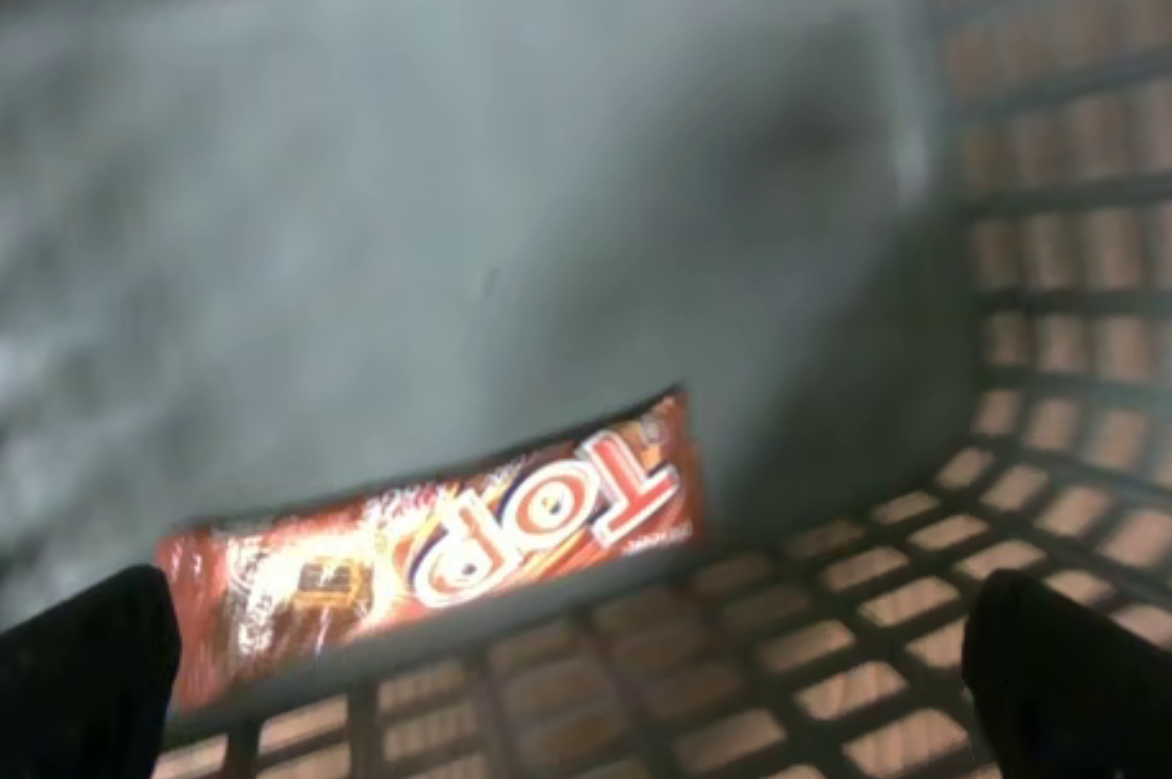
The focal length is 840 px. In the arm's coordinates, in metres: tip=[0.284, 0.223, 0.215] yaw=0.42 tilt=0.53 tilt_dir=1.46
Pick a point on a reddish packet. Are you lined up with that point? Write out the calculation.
Reddish packet: pixel (298, 580)
Spot straight below the gripper: (399, 417)
Gap right in the image ≈ -0.031 m
Gap up in the image ≈ -0.050 m
Image right, in the arm's axes = (cos(yaw), sin(yaw)) = (cos(0.42), sin(0.42)) = (0.913, 0.408)
Image up, in the arm's axes = (-sin(yaw), cos(yaw)) = (-0.408, 0.913)
Move = gap right × image right + gap up × image up = -0.031 × (0.913, 0.408) + (-0.050) × (-0.408, 0.913) = (-0.008, -0.058) m
Goal = tip + move = (0.284, 0.223) + (-0.008, -0.058) = (0.276, 0.165) m
Distance to move = √((-0.008)² + (-0.058)²) = 0.059 m
Lined up (within 0.02 m)? 0.059 ≥ 0.02, so no
